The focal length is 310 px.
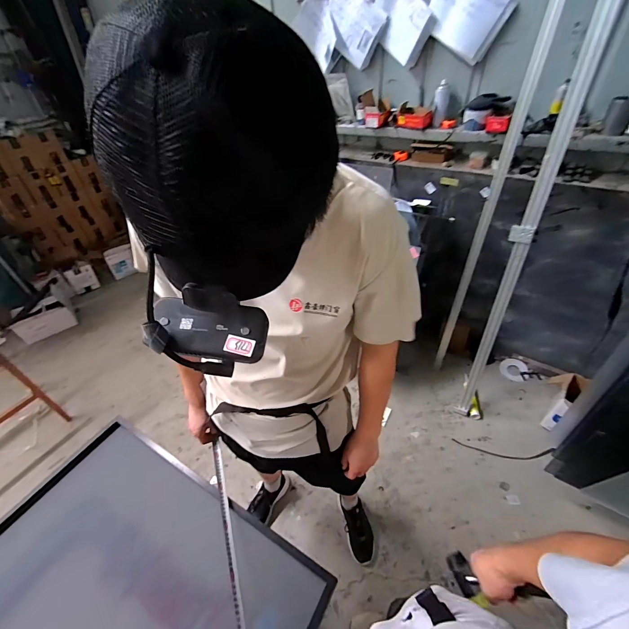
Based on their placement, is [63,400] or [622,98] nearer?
[622,98]

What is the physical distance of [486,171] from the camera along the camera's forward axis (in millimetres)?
1521

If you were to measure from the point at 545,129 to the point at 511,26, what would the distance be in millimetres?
454

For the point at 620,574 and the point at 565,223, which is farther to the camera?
the point at 565,223

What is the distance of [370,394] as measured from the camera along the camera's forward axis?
706 millimetres

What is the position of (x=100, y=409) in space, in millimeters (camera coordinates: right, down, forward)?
(-1381, 614, 1985)

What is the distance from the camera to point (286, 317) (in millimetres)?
534

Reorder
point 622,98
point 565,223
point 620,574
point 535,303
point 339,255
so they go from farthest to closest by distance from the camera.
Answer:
point 535,303
point 565,223
point 622,98
point 339,255
point 620,574

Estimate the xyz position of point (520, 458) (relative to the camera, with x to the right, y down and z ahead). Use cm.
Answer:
(95.7, 66.8, 143.0)

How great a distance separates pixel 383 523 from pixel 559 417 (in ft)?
3.109

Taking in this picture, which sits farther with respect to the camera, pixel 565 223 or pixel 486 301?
pixel 486 301

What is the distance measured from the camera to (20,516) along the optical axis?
30.19 inches

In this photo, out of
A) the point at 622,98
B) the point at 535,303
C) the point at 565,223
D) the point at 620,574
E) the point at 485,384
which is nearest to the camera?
the point at 620,574

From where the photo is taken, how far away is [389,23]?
4.911ft

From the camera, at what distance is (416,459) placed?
61.98 inches

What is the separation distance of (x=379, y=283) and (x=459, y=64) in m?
1.537

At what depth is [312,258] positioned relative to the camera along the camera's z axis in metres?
0.492

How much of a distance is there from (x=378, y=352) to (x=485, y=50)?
1.549 meters

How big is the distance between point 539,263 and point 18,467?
3.016m

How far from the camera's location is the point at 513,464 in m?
1.431

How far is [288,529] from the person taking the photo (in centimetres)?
138.7

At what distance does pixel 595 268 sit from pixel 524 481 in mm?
1045

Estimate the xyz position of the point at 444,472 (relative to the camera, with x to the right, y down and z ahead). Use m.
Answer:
(0.636, 0.775, 1.506)
